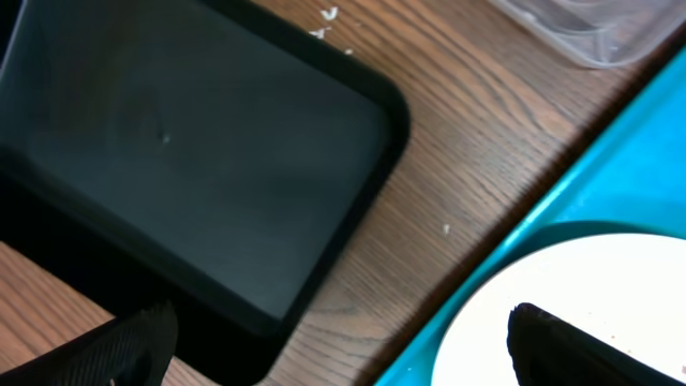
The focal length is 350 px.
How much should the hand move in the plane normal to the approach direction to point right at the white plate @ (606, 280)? 5.5 in to the right, then 2.0 in down
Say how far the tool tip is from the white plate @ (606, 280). 6.6 in
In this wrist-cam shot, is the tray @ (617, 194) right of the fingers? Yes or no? yes
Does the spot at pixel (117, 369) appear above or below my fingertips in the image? below
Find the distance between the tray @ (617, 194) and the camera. 7.2 in
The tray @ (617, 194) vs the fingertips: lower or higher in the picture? higher
